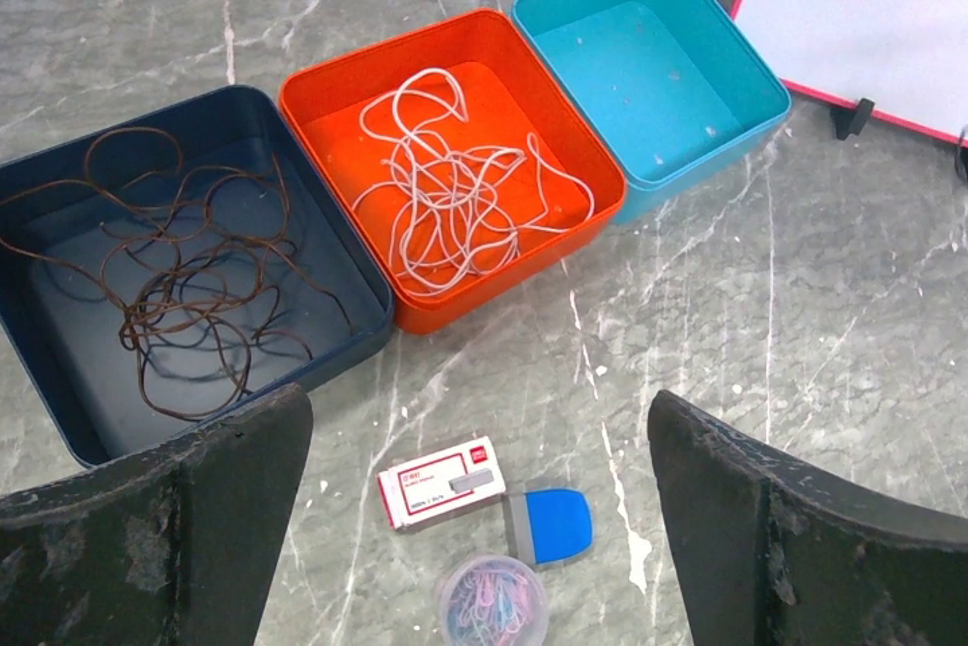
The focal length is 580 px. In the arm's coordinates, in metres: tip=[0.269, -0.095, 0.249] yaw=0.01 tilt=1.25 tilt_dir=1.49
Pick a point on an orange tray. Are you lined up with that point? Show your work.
Orange tray: pixel (338, 94)
Going straight down, the gripper lands at: (401, 476)
Gap right in the picture ≈ -0.065 m
Gap up in the picture ≈ 0.265 m
Picture right, in the arm's axes = (cos(yaw), sin(yaw)) = (cos(0.01), sin(0.01)) = (1.000, 0.010)
Picture up, in the arm's axes = (-sin(yaw), cos(yaw)) = (-0.010, 1.000)
Move = gap right × picture right + gap up × picture up = -0.065 × (1.000, 0.010) + 0.265 × (-0.010, 1.000) = (-0.068, 0.264) m
Goal = tip + move = (0.269, -0.095) + (-0.068, 0.264) = (0.201, 0.169) m
Distance to move = √((-0.068)² + 0.264²) = 0.273 m
Lined up (within 0.02 m)? 0.273 ≥ 0.02, so no
